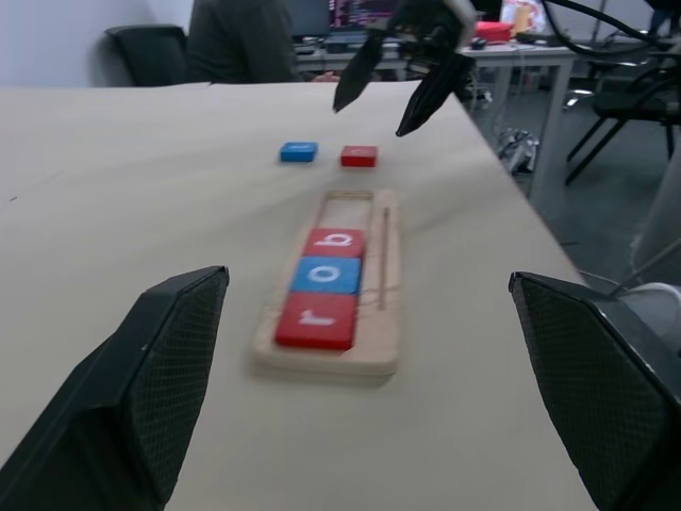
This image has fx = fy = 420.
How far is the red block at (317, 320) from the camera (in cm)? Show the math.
Actual span ≈ 3.0 cm
Endpoints: (280, 318), (354, 323)
Apparent span = √((354 - 280)² + (323 - 318)²) = 74 px
Distance = focal length × actual span / apparent span = 420 × 3.0 / 74 = 17.0 cm
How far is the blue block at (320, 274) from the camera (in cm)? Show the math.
Actual span ≈ 3.0 cm
Endpoints: (295, 273), (359, 276)
Apparent span = √((359 - 295)² + (276 - 273)²) = 64 px
Distance = focal length × actual span / apparent span = 420 × 3.0 / 64 = 19.7 cm
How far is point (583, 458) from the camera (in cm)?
7.2
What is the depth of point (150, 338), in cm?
6.4
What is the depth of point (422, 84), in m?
0.33
